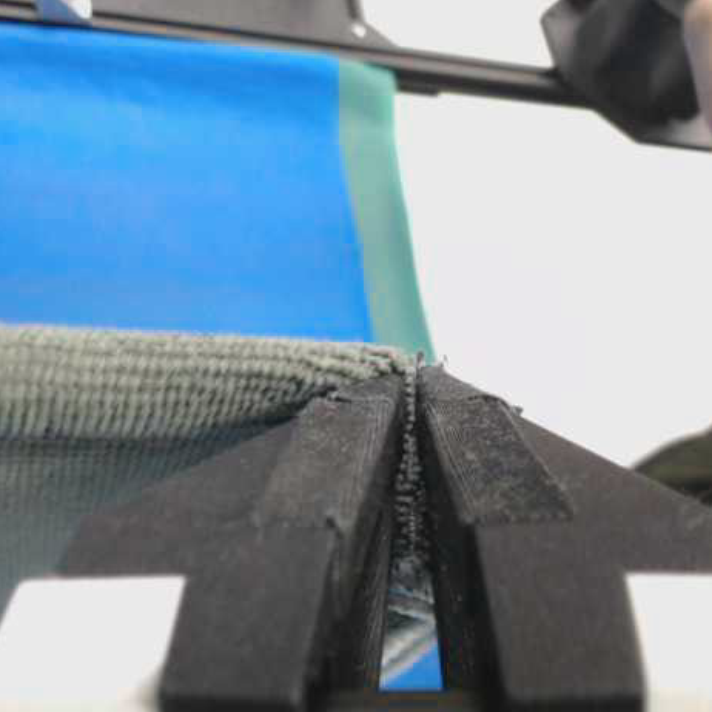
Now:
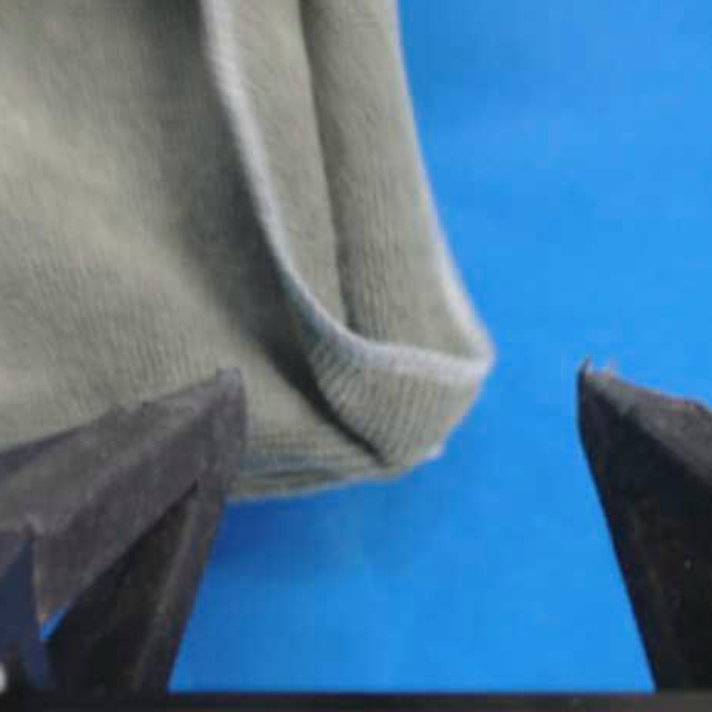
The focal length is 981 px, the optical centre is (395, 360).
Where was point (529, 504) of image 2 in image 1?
out of view
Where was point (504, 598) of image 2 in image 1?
out of view
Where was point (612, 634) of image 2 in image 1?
out of view
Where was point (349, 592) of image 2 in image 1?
out of view
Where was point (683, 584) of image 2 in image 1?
on the gripper
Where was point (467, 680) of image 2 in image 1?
out of view
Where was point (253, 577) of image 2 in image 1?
out of view
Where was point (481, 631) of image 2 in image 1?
out of view
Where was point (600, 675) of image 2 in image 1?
out of view
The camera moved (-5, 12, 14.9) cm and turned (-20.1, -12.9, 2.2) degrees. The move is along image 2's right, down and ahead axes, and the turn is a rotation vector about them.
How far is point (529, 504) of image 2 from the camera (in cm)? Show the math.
Same point in image 1: out of view, so can't triangulate
Depth: about 23.1 cm
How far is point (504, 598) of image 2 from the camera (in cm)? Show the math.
Same point in image 1: out of view, so can't triangulate
Depth: about 22.5 cm
